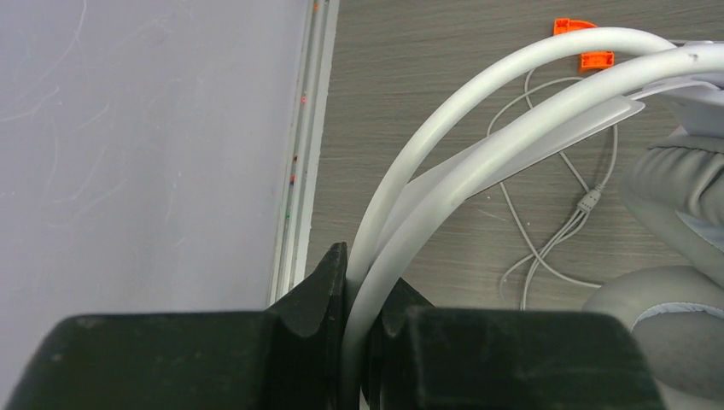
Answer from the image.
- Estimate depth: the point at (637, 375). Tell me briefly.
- 0.031 m, roughly.
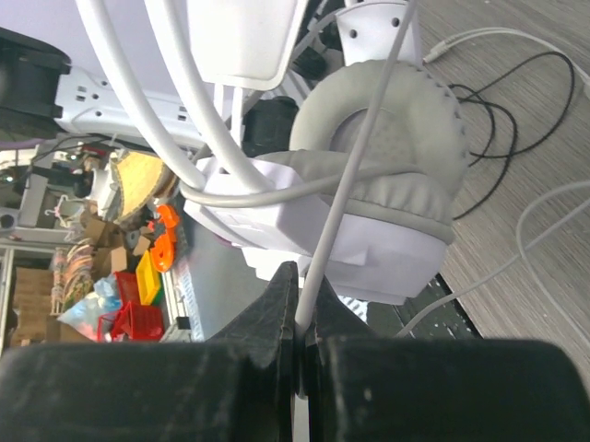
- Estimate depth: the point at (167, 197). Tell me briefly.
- 0.948 m, roughly.
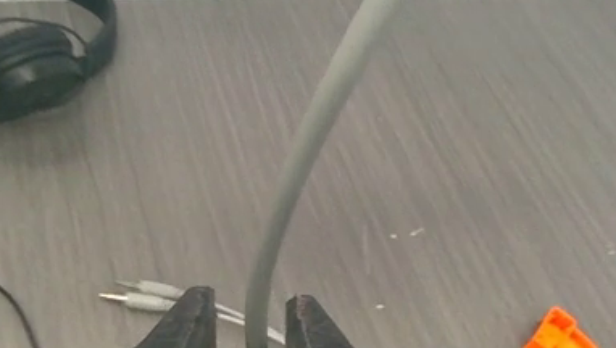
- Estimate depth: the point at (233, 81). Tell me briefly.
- 0.515 m, roughly.
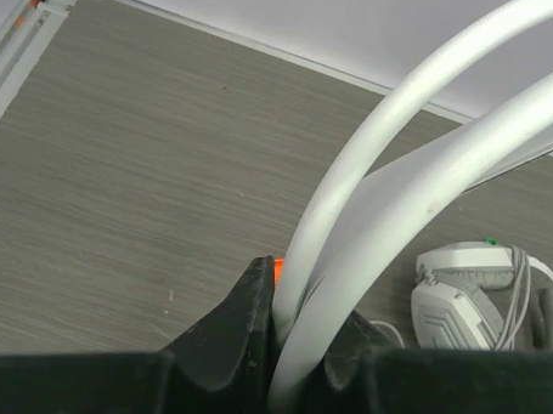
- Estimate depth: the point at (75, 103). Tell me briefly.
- 0.624 m, roughly.
